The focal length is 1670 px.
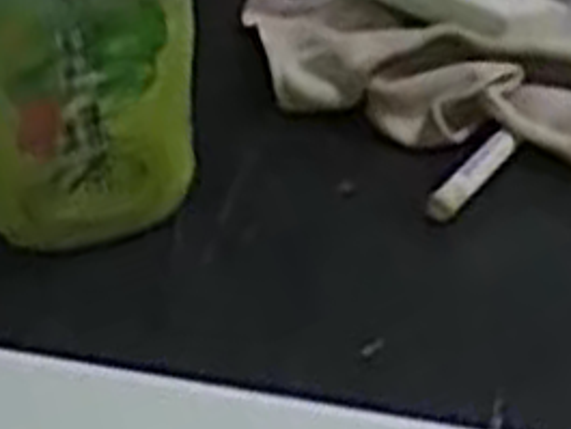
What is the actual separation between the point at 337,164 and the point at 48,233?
0.472ft

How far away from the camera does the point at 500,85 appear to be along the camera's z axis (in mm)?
827

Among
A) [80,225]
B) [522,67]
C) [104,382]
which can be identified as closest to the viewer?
[104,382]

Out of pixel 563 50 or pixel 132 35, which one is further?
pixel 563 50

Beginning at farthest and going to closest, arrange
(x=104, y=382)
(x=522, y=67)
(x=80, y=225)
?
1. (x=522, y=67)
2. (x=80, y=225)
3. (x=104, y=382)

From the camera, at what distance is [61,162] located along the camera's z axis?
0.724 meters

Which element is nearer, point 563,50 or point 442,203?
point 442,203

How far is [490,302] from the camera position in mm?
696

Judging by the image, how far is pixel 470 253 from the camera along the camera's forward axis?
2.468ft

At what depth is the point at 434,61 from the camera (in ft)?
2.730

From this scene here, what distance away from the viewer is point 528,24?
0.845 meters

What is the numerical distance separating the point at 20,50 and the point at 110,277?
0.407 ft

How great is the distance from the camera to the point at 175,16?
0.713m

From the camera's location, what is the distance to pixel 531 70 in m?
0.836

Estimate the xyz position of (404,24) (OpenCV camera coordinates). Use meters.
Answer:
(0.060, -0.097, 0.851)

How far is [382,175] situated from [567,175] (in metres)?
0.089

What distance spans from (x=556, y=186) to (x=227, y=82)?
168mm

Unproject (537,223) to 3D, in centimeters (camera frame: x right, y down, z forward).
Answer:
(11.5, 0.4, 75.7)

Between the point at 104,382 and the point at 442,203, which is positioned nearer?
the point at 104,382

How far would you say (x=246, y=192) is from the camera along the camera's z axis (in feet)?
2.608

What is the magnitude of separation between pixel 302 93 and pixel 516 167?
0.411 ft

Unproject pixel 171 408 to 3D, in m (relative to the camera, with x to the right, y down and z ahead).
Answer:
(-0.044, 0.075, 0.662)

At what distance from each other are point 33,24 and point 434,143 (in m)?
0.225
